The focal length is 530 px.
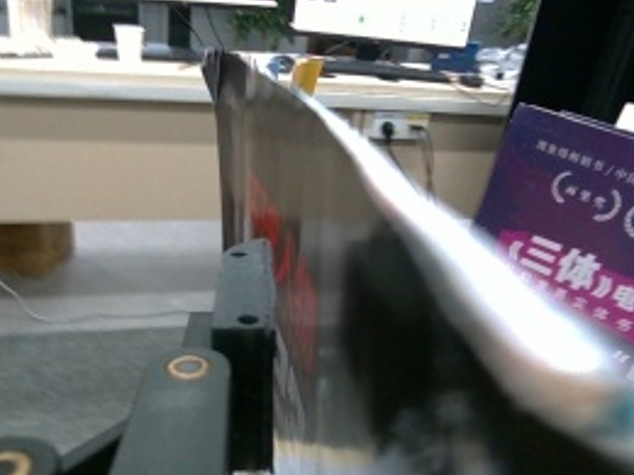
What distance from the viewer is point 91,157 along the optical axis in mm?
1347

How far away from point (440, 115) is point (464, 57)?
1.538 feet

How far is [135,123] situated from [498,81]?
115.9 cm

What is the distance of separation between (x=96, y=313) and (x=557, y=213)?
157.6cm

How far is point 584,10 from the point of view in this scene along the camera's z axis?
3.931ft

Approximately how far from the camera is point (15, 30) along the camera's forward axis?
1464mm

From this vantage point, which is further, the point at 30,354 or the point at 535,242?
the point at 30,354

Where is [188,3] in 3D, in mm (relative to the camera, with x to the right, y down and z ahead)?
(-405, -737, 1641)

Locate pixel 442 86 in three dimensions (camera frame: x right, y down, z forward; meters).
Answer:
(0.377, -0.460, 1.666)

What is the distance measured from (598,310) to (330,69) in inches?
58.62

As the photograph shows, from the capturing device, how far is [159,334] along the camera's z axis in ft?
5.060

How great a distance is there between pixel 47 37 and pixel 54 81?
15.77 inches

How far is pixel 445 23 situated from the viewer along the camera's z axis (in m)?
1.843

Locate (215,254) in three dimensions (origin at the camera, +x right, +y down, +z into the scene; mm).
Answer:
(-405, 69, 2073)

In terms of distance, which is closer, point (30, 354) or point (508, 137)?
point (508, 137)

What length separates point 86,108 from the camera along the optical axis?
1.290 m

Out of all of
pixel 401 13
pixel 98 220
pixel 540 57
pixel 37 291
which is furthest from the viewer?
pixel 401 13

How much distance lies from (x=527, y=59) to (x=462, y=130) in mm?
393

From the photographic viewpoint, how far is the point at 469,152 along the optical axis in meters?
1.686

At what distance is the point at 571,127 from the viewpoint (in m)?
0.238

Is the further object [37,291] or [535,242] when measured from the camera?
[37,291]

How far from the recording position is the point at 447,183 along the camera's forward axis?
171.6 centimetres

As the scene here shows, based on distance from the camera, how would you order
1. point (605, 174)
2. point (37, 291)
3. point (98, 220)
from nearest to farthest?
point (605, 174) < point (98, 220) < point (37, 291)
